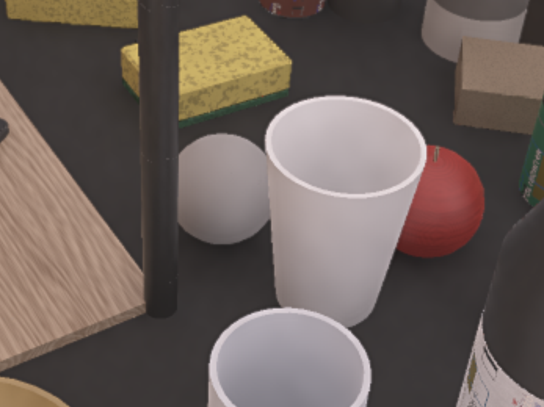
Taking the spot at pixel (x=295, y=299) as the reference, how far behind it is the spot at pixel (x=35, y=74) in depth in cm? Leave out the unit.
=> 17.6
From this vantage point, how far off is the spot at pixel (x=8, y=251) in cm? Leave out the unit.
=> 64.7
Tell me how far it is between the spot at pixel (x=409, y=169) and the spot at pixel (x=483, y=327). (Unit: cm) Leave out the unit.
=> 17.5
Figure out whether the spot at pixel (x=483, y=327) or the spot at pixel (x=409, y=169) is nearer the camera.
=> spot at pixel (x=483, y=327)
